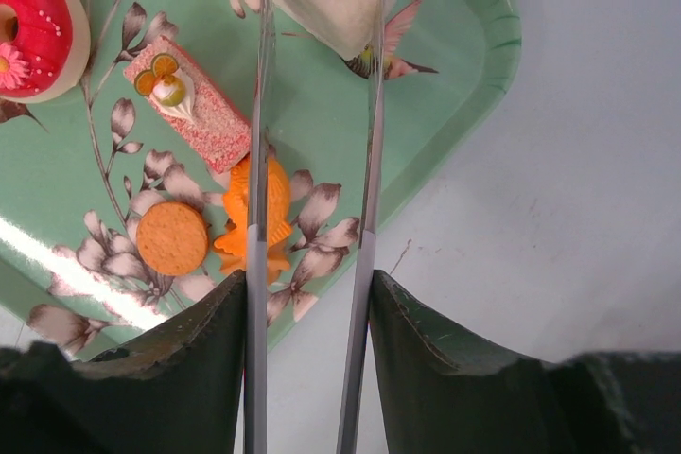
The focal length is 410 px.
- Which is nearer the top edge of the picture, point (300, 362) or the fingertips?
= the fingertips
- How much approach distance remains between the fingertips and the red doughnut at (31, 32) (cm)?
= 10.7
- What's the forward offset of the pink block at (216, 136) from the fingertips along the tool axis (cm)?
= 7.6
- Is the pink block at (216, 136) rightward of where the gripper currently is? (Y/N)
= N
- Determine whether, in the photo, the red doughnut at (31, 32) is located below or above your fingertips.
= above
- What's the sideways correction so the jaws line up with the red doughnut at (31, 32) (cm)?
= 12.8 to the left
